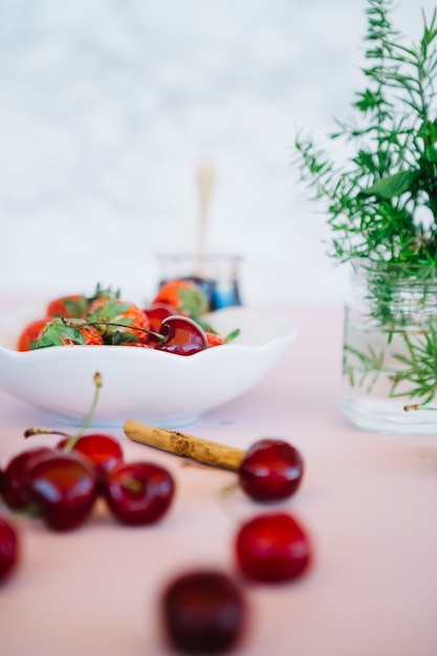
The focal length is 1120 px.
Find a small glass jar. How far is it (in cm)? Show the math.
Position in the image: (204, 275)
Endpoints: (156, 258), (239, 287)
Size in the image = √((239 - 156)² + (287 - 258)²) = 88 px
Physical size ≈ 6.6 cm
Depth = focal length · physical size / size in the image = 1120 · 6.6 / 88 = 84.0 cm
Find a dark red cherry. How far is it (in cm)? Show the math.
Position in the image: (203, 612)
Endpoints: (192, 571), (216, 653)
Size in the image = √((216 - 192)² + (653 - 571)²) = 85 px
Physical size ≈ 2.3 cm
Depth = focal length · physical size / size in the image = 1120 · 2.3 / 85 = 30.3 cm
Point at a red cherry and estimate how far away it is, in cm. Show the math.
Position in the image: (63, 488)
Endpoints: (55, 452), (71, 528)
Size in the image = √((71 - 55)² + (528 - 452)²) = 78 px
Physical size ≈ 2.5 cm
Depth = focal length · physical size / size in the image = 1120 · 2.5 / 78 = 35.9 cm
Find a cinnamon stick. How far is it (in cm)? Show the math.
Position in the image: (184, 444)
Endpoints: (123, 427), (240, 461)
Size in the image = √((240 - 123)² + (461 - 427)²) = 122 px
Physical size ≈ 4.8 cm
Depth = focal length · physical size / size in the image = 1120 · 4.8 / 122 = 44.1 cm
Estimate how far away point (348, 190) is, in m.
0.489
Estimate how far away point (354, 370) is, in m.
0.498
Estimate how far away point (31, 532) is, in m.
0.369
